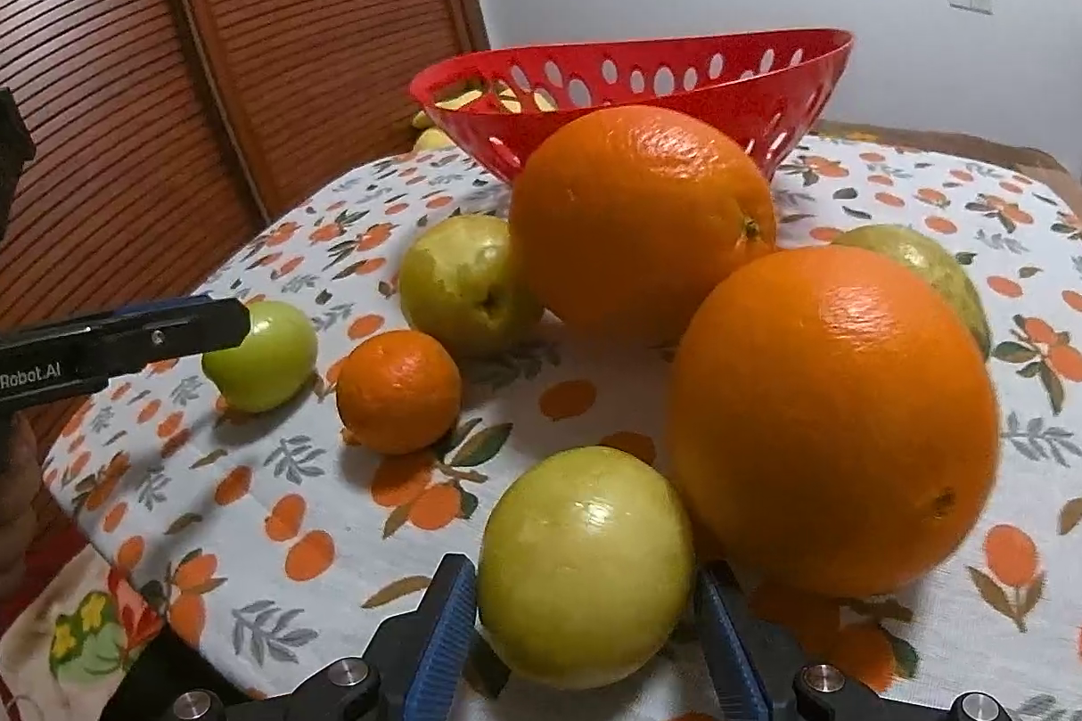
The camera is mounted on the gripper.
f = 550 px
Query: Reading the picture like a line of English text, which of the big orange at (833, 438) or the small orange at (398, 386) would you reach last? Answer in JSON.
Result: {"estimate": "the big orange"}
Query: If the yellow-green fruit at (586, 546) and the small orange at (398, 386) were packed in a box in reverse order from how the photo shows them, which side would the yellow-green fruit at (586, 546) be on, right or left? Answer in JSON.
Result: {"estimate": "left"}
Query: Taking error as where the robot ended minus where it should be, in image x increasing rightward: if it should be at the yellow-green fruit at (586, 546) but ended at the big orange at (833, 438), is the error negative or positive? Answer in JSON.
Result: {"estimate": "positive"}
Query: Would a gripper entering from the right border of the photo reach the red basket at (759, 88) sooner than one entering from the left border? Answer in JSON.
Result: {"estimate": "yes"}
Query: If the hand sits mid-frame, which side of it, right or left, has more room to spare because of the red basket at (759, 88)? Answer in JSON.
Result: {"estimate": "left"}
Query: Would a camera move just long enough to touch the yellow-green fruit at (586, 546) be too short to touch the small orange at (398, 386)? Answer in JSON.
Result: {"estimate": "yes"}
